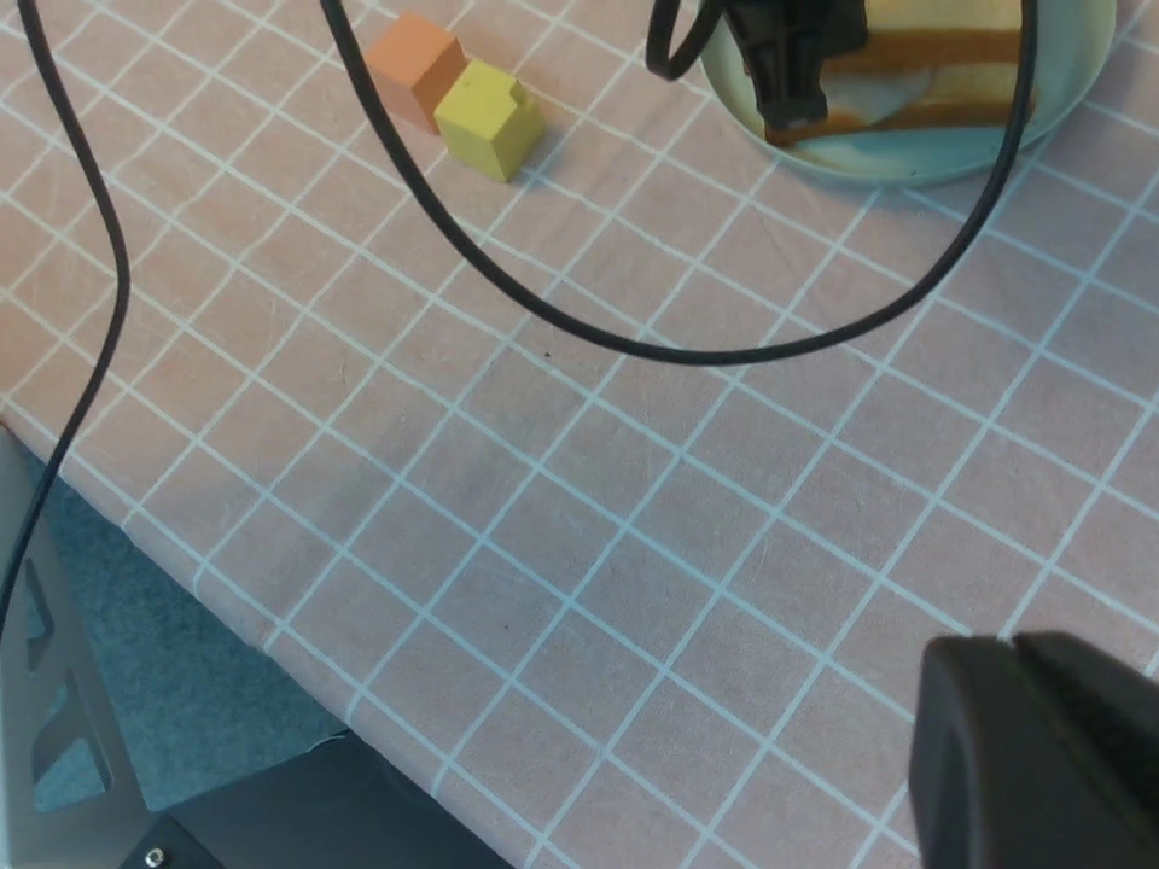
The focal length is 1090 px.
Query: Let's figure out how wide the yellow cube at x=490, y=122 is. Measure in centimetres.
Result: 4.7 cm
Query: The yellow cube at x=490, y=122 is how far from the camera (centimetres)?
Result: 51.3 cm
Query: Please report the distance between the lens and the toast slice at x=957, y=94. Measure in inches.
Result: 18.9 in
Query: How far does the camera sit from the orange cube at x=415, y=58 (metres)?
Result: 0.534 m
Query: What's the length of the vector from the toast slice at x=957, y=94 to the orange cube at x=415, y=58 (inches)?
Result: 9.9 in
